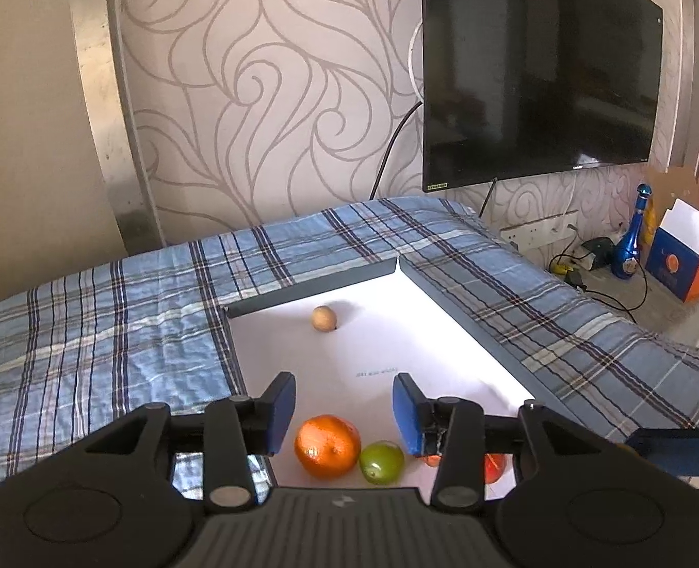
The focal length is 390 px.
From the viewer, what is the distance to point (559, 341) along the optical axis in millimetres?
310

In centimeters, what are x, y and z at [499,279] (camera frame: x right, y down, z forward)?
(16.5, -0.6, 40.3)

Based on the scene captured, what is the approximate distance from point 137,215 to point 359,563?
56.6 centimetres

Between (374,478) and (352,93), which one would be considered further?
(352,93)

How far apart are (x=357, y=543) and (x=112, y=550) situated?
0.127ft

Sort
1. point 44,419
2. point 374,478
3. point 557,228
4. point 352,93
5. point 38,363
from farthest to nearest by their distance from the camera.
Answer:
1. point 557,228
2. point 352,93
3. point 38,363
4. point 44,419
5. point 374,478

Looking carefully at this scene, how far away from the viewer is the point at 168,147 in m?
0.52

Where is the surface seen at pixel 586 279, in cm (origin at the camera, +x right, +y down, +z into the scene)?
(72.4, -1.8, 102.0)

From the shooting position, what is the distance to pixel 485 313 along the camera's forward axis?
0.36 metres

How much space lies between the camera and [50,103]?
1.200 ft

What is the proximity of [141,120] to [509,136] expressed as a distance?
0.65 metres

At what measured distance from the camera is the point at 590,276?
103.0 centimetres

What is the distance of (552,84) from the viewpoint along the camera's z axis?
64.2 cm

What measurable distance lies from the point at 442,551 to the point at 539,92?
82.1 centimetres

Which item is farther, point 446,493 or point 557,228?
point 557,228

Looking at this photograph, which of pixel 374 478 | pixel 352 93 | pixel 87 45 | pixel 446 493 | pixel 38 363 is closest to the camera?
pixel 446 493

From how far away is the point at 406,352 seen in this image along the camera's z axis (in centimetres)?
31.4

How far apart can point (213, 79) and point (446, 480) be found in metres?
0.60

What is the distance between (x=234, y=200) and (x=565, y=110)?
71.4 centimetres

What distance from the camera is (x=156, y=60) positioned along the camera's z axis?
1.461 ft

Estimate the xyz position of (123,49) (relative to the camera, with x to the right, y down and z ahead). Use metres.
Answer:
(-0.326, -0.344, 0.411)

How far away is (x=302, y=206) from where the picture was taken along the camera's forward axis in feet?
2.21

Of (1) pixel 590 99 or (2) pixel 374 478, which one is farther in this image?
(1) pixel 590 99
